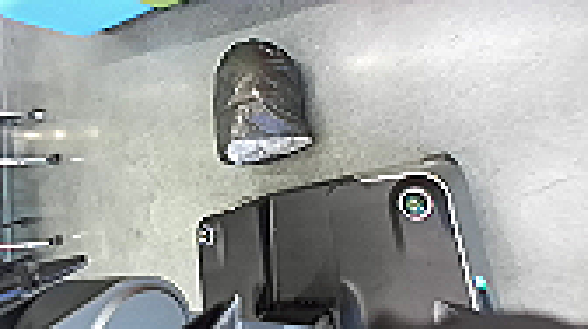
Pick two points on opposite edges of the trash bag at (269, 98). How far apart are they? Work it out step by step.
True span ≈ 24.2 cm
Edges: (215, 107), (301, 94)
Span in the image = √((301 - 215)² + (107 - 94)²) = 87 px
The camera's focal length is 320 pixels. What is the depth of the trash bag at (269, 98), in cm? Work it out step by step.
Depth = focal length × true span / span in the image = 320 × 24.2 / 87 = 89.0 cm
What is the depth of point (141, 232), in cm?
147.6
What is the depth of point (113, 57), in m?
1.562
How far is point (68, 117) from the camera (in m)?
1.841
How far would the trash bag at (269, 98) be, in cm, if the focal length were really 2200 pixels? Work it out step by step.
Depth = focal length × true span / span in the image = 2200 × 24.2 / 87 = 612.0 cm
